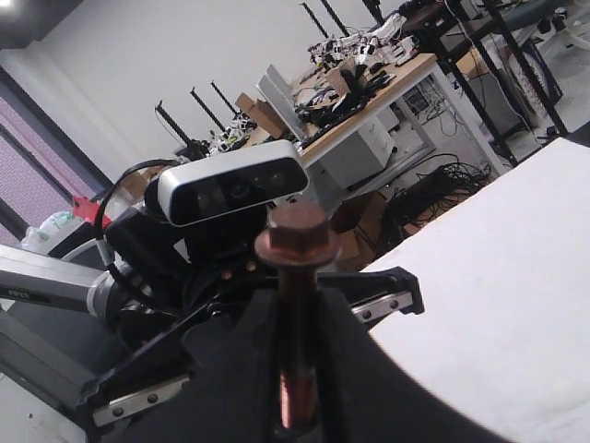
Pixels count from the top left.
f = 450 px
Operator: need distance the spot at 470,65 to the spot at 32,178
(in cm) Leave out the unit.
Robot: 367.2
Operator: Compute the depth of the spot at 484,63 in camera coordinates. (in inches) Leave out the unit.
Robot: 91.4
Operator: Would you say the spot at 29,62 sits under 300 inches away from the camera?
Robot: Yes
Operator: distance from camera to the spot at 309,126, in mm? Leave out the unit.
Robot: 2136
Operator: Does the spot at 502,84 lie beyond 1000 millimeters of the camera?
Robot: Yes
